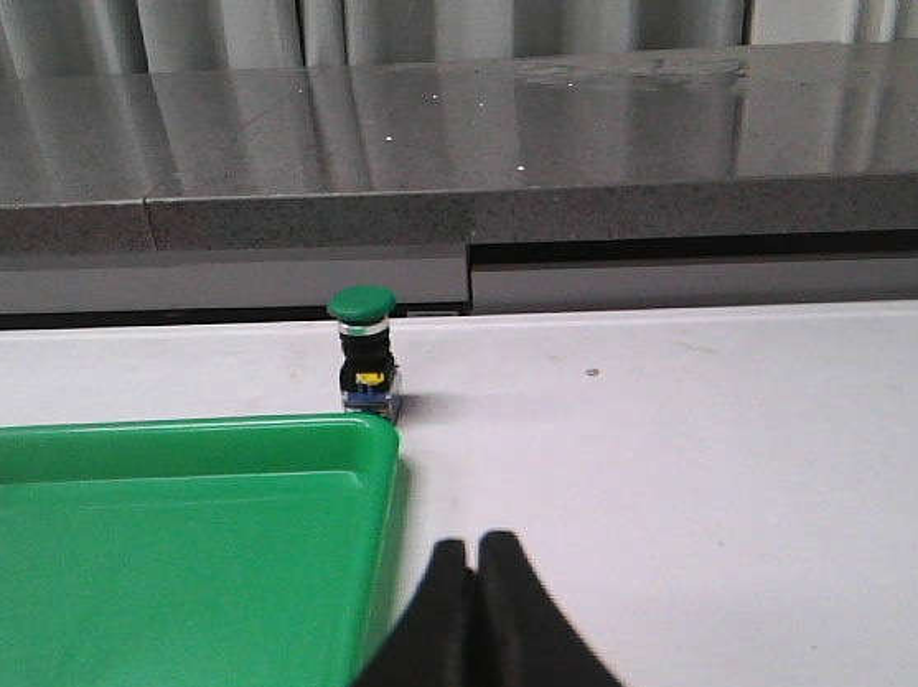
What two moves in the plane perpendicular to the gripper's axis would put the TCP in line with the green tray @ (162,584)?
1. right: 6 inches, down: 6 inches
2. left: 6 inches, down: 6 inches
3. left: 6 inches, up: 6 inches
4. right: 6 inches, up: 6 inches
2

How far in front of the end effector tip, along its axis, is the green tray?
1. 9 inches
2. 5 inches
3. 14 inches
1

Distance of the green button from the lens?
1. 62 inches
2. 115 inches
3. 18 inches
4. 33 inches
3

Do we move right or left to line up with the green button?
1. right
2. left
2

